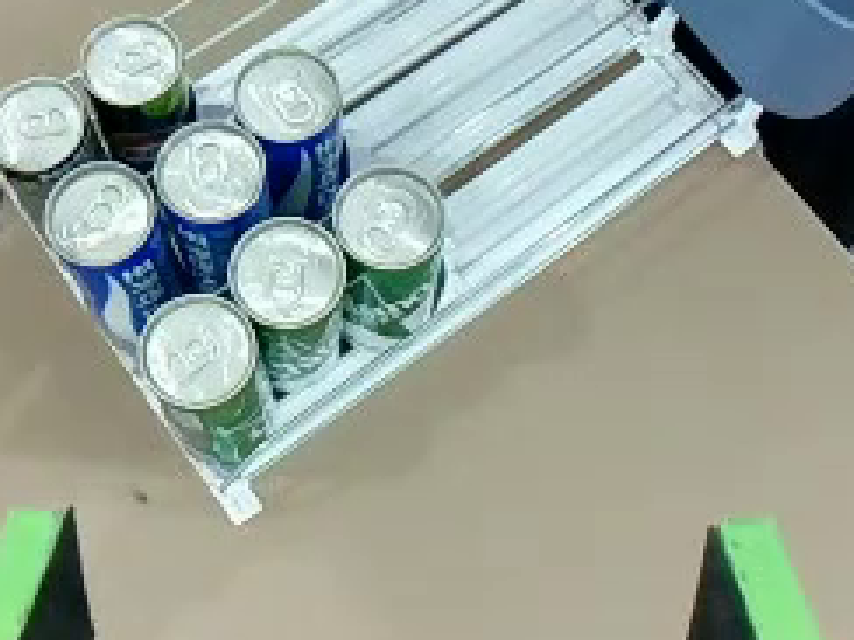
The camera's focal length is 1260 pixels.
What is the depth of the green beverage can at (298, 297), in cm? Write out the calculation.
Actual size: about 4.5 cm
Endpoints: (250, 319), (343, 278)
Size in pixels = sqrt((343 - 250)^2 + (319 - 278)^2) = 102 px
Distance = focal length * actual size / size in pixels = 1260 * 4.5 / 102 = 55.6 cm
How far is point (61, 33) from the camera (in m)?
0.77
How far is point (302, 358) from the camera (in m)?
0.60
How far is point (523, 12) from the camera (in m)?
0.77
